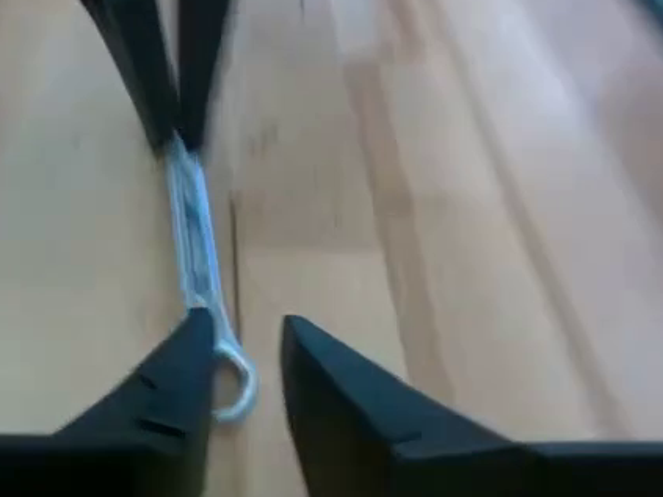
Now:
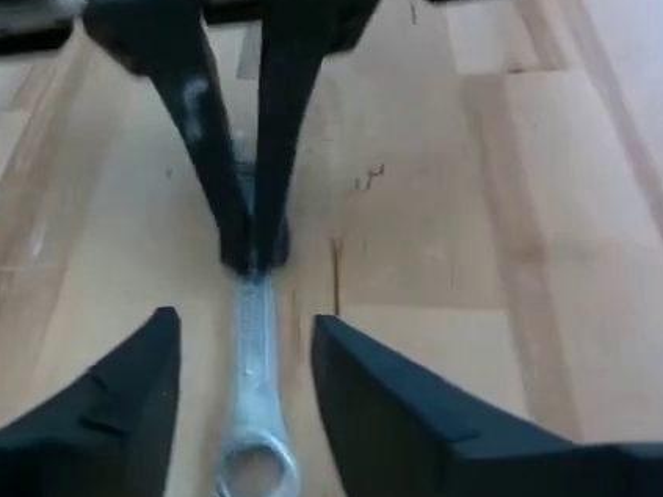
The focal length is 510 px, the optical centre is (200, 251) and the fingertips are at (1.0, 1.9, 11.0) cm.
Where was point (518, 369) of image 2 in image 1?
[391, 302]
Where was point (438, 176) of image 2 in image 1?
[324, 142]
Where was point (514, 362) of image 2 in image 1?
[389, 298]
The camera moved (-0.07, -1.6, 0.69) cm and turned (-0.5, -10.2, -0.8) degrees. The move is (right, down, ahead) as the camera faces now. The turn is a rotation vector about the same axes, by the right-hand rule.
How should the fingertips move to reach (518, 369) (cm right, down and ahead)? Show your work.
Same point in image 1: (391, 302)
Lens distortion: small
With the camera's turn undone = (391, 302) rotated by (0.5, 10.2, 0.8) degrees = (502, 305)
Disparity in y = 305 - 369 = -64 px
Pixels from centre = 305 - 251 = 54 px
Depth = (focal length · move down - pixels from centre · move ahead) / disparity = (510 · (-1.6) - 54 · 0.69) / (-64) = (-816 - 37.26) / (-64) = -853.26 / (-64) = 13.3 cm
Right of the camera = (x - centre x) · depth / focal length = (518 - 200) · 13.3 / 510 = 8.3 cm
Down from the camera = (y - centre y) · depth / focal length = (369 - 251) · 13.3 / 510 = 3.1 cm
Offset = (right, down, depth) - fingertips = (8.3, 3.1, 13.3) - (1.0, 1.9, 11.0) = (7.3, 1.2, 2.3) cm
Would closing now pinch that exact spot? no
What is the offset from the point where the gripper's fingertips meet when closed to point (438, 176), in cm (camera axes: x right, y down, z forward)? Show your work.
Same point in image 1: (324, 142)
Lens distortion: small
With the camera's turn undone = (324, 142) rotated by (0.5, 10.2, 0.8) degrees = (428, 133)
Disparity in y = 133 - 176 = -43 px
Pixels from centre = 133 - 251 = -118 px
Depth = (focal length · move down - pixels from centre · move ahead) / disparity = (510 · (-1.6) - (-118) · 0.69) / (-43) = (-816 - (-81.42)) / (-43) = -734.58 / (-43) = 17.1 cm
Right of the camera = (x - centre x) · depth / focal length = (438 - 200) · 17.1 / 510 = 8.0 cm
Down from the camera = (y - centre y) · depth / focal length = (176 - 251) · 17.1 / 510 = -2.5 cm
Offset = (right, down, depth) - fingertips = (8.0, -2.5, 17.1) - (1.0, 1.9, 11.0) = (7.0, -4.4, 6.1) cm
Would closing now pinch that exact spot? no
